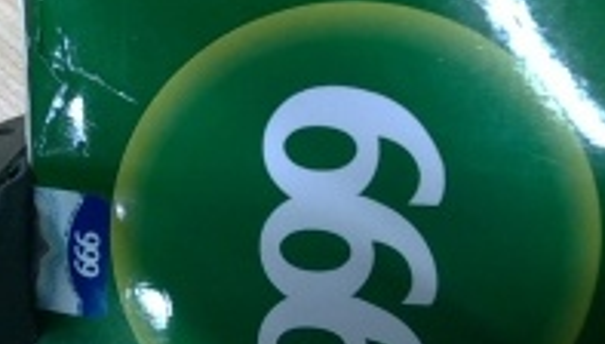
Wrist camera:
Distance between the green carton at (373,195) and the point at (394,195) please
0.2 centimeters.

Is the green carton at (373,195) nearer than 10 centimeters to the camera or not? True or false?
True.

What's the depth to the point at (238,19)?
7.0 centimeters.

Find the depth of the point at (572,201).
7.4 centimeters.

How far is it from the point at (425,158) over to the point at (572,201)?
1.7 centimeters.

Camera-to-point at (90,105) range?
7.4 centimeters.

